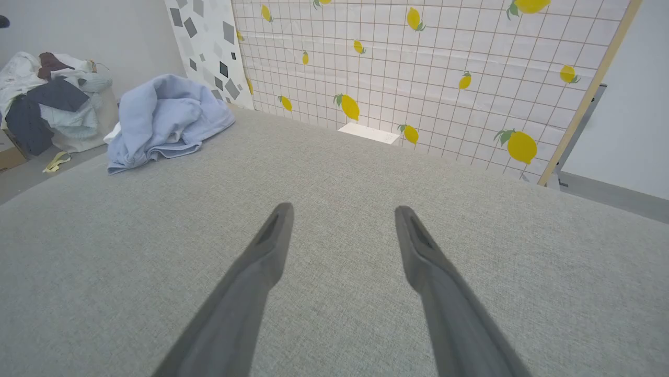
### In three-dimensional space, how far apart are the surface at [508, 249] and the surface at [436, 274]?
22.3cm

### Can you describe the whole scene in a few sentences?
Two dark gripper fingers extend over a wide, plain grey surface. A crumpled light blue cloth lies toward the left, with a heap of fabric items beyond it. Behind the surface stand patterned panels, one with yellow lemons on a grid and another with grey shapes, in front of pale walls.

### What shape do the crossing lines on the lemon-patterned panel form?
They form a grid of squares.

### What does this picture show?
It shows a gripper's view across a grey surface with a bunched-up light blue cloth and decorated panels at the back.

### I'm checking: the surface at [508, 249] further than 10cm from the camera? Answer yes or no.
yes

